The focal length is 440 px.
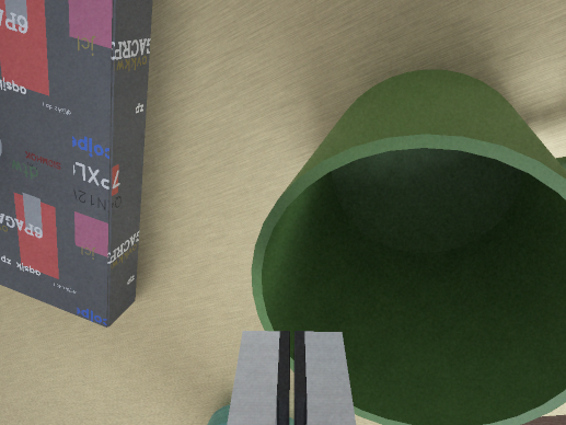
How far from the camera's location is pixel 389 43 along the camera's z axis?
0.188 metres

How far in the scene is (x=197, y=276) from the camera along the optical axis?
0.892ft

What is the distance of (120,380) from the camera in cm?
33.8

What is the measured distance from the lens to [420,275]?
0.200 metres

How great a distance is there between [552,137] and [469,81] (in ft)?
0.163

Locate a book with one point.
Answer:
[49,126]

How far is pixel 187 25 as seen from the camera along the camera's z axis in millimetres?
209

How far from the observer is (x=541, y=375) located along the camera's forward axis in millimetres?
119

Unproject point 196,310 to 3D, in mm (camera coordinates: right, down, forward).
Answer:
(-56, 64, 284)

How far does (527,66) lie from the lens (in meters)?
0.177

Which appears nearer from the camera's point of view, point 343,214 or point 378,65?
point 378,65

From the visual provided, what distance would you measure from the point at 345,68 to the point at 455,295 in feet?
0.356

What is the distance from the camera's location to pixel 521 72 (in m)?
0.178

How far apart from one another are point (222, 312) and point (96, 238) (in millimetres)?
89

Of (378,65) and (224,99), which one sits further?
(224,99)

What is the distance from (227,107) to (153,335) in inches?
6.86

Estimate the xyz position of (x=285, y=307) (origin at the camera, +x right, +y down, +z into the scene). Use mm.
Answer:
(1, 30, 139)

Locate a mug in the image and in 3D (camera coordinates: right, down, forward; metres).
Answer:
[448, 259], at (0.078, 0.022, 0.206)
